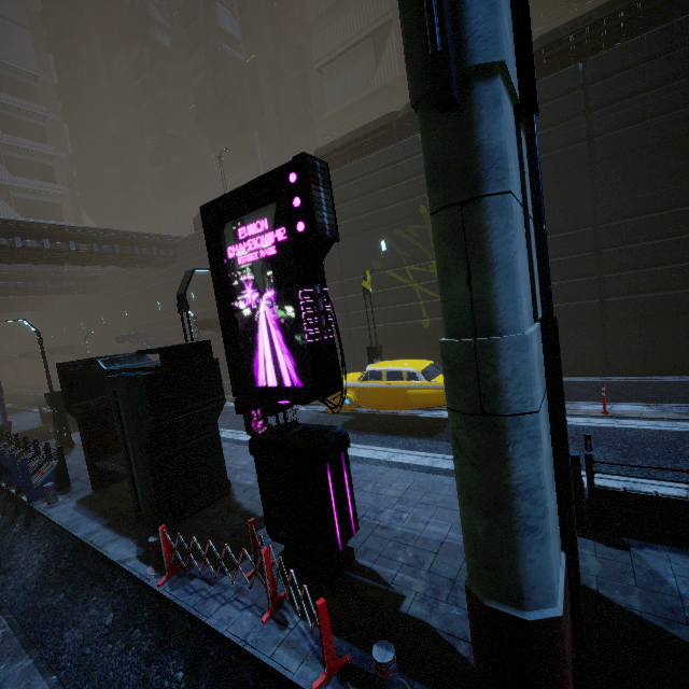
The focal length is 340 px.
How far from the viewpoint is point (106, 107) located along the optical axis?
196ft

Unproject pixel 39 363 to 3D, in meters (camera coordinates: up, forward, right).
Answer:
(-2.96, 54.19, -48.01)

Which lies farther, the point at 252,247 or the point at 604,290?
the point at 604,290

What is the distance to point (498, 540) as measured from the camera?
3006 millimetres

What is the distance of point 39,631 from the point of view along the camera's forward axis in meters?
6.39

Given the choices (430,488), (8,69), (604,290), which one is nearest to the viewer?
(430,488)

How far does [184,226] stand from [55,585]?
2082 inches

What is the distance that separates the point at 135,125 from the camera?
54.8 m

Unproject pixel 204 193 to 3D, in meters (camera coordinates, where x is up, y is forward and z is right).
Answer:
(21.24, 48.38, -19.73)

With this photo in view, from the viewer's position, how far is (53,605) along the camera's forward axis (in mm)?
6793

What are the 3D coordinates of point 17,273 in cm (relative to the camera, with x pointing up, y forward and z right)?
(659, 3222, -3056)

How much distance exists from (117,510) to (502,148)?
1063 cm

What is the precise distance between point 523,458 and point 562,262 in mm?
14021

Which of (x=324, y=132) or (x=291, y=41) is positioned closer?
(x=324, y=132)

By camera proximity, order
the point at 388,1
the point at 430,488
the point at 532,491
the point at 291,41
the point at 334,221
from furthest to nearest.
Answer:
the point at 291,41 → the point at 388,1 → the point at 430,488 → the point at 334,221 → the point at 532,491

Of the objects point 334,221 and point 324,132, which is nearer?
point 334,221

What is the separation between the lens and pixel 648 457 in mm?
7469

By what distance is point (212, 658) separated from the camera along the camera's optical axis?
463 cm

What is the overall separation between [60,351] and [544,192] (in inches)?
1947

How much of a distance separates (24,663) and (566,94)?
2113 cm

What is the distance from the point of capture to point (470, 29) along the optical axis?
254 cm

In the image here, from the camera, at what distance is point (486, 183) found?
8.82 feet

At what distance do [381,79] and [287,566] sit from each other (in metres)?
39.1
